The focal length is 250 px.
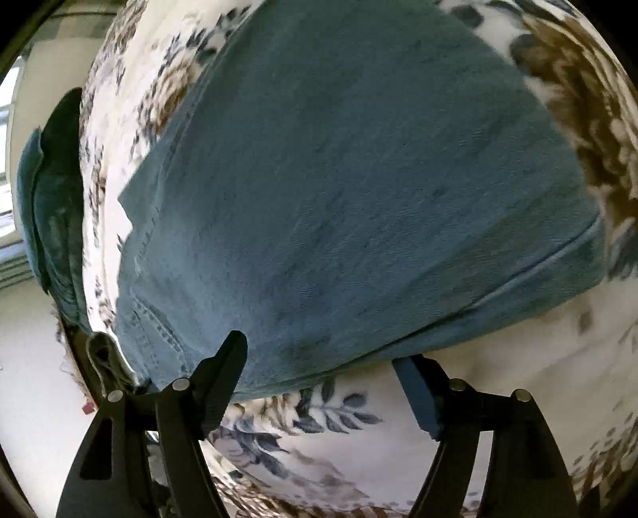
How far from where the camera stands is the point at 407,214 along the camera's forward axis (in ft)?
0.29

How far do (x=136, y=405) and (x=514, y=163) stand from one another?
16.1 cm

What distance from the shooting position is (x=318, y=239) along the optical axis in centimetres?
10.8

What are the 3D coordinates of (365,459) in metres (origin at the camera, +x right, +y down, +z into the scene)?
(0.031, 0.118, 0.119)

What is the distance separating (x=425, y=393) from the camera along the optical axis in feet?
0.23

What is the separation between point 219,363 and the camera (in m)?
0.09

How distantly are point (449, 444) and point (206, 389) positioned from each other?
0.08m

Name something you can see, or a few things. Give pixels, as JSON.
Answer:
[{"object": "floral bedspread", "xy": [319, 430]}]

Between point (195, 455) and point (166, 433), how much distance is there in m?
0.01

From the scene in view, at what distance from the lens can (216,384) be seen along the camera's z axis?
0.264ft

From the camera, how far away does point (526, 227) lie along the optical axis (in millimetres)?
65

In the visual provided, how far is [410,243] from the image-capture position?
9.0 cm

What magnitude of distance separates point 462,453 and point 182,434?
0.07 meters

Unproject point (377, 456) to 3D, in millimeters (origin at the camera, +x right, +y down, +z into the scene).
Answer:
(37, 112, 115)

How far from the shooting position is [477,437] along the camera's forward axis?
4.4cm
